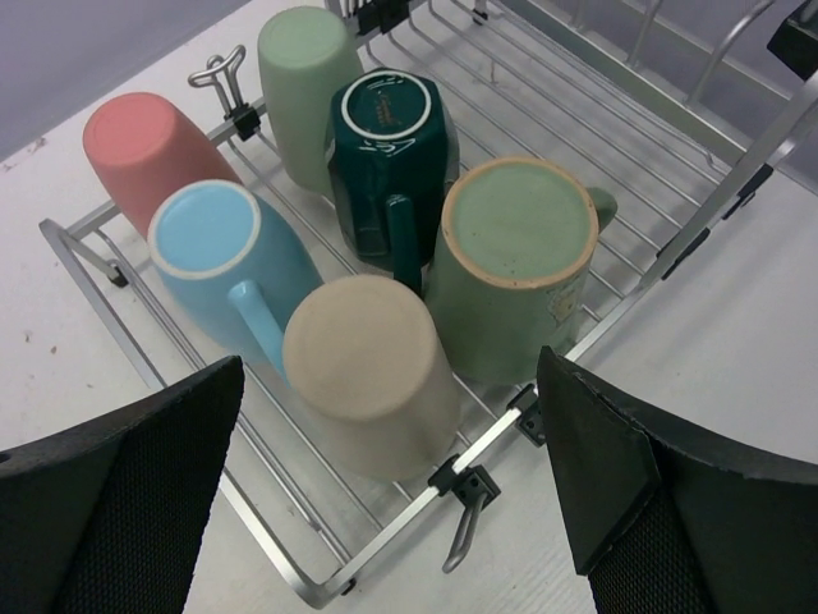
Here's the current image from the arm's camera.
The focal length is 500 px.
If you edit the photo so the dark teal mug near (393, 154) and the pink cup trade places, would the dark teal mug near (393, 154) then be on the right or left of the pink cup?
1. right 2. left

2

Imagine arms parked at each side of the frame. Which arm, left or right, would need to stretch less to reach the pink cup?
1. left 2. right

1

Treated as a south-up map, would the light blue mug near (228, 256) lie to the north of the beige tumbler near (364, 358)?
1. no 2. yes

1

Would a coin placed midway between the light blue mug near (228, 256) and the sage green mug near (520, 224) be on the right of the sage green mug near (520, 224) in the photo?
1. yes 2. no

2

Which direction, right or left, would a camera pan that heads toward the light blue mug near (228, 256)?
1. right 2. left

2

